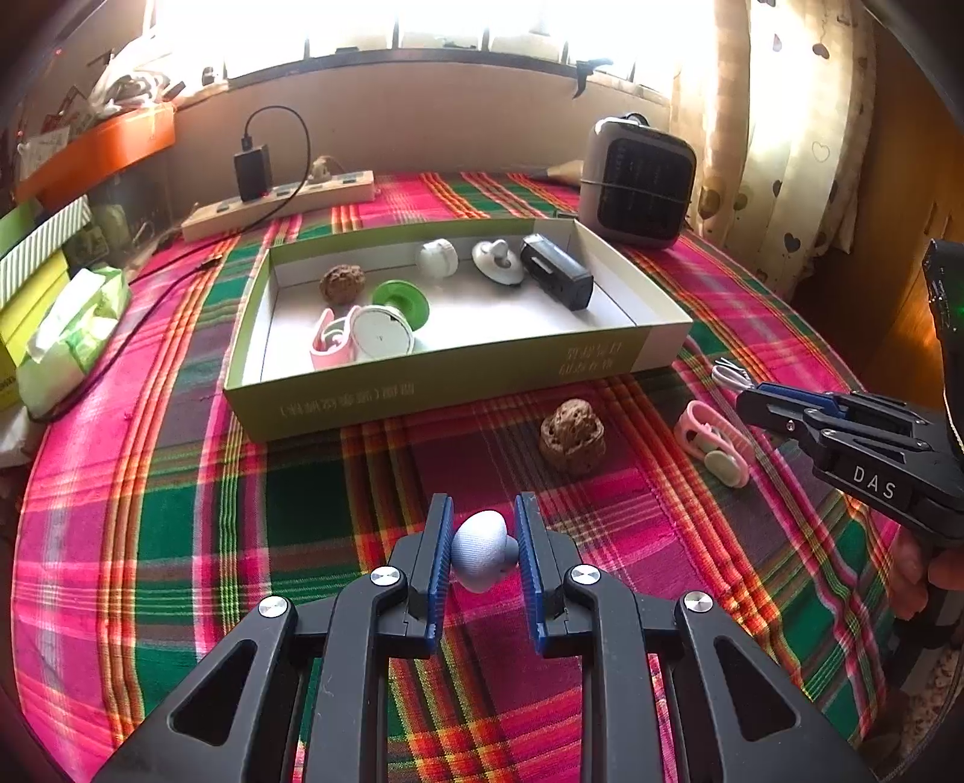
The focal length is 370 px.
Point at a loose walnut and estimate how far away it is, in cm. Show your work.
Pixel: (571, 435)
Edges: (551, 414), (598, 464)
Span in the image = sqrt((598 - 551)^2 + (464 - 414)^2) = 69 px
Physical span: about 2.8 cm
Distance = focal length * physical span / span in the image = 370 * 2.8 / 69 = 15.0 cm
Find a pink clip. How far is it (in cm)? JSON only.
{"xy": [714, 443], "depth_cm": 15.5}
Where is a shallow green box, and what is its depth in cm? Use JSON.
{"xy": [422, 386], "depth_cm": 15.7}
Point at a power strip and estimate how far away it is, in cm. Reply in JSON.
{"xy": [284, 202], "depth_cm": 33.4}
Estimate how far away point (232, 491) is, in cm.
13.4
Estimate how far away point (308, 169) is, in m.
0.420
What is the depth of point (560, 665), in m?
0.104
